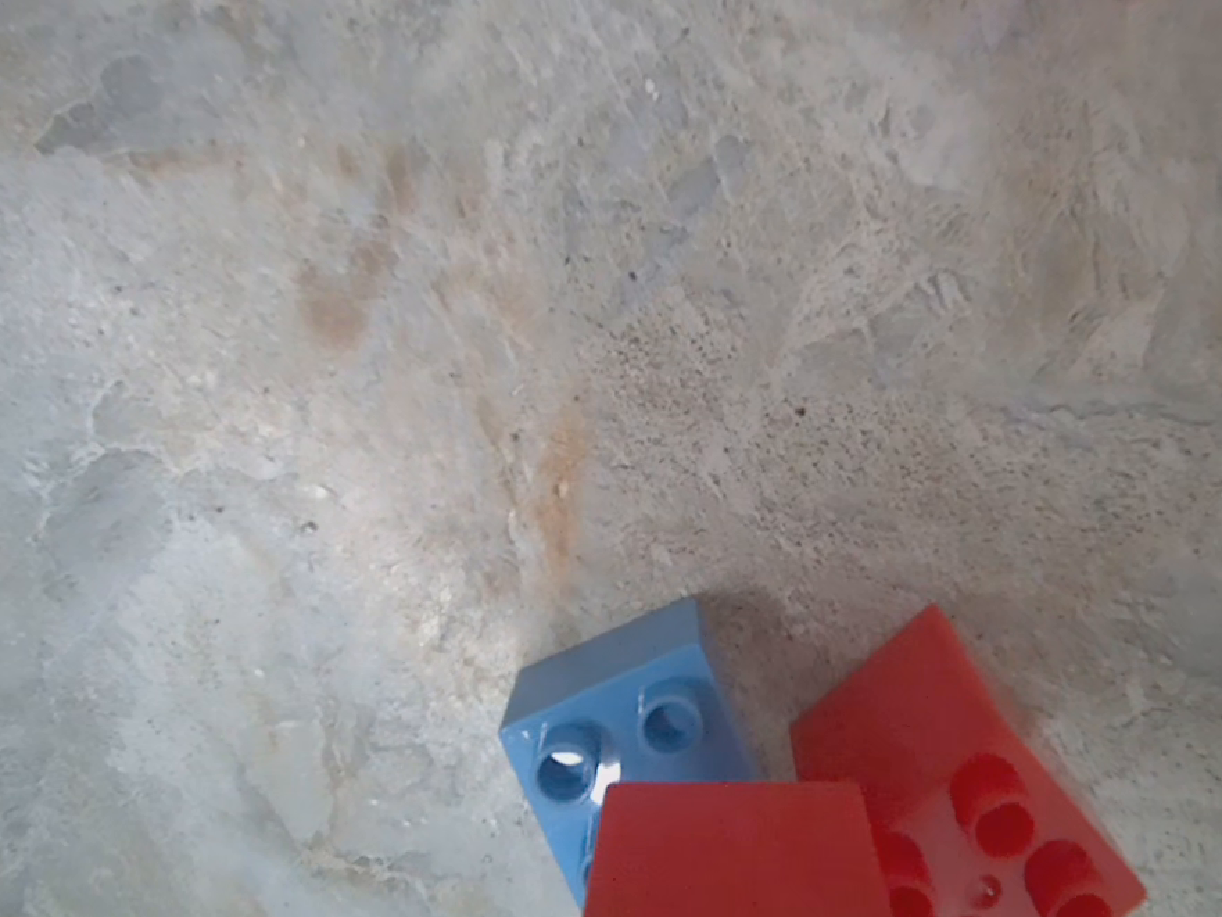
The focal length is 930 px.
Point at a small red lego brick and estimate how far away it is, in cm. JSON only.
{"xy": [996, 856], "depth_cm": 11.8}
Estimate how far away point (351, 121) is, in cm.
13.5
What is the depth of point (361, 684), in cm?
15.0
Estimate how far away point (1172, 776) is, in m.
0.164
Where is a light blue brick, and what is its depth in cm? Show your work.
Pixel: (617, 712)
Edge pixels: (526, 796), (729, 709)
Size in pixels = √((729 − 526)² + (796 − 709)²) = 221 px
Actual size ≈ 3.0 cm
Distance = focal length × actual size ÷ size in pixels = 930 × 3.0 ÷ 221 = 12.6 cm
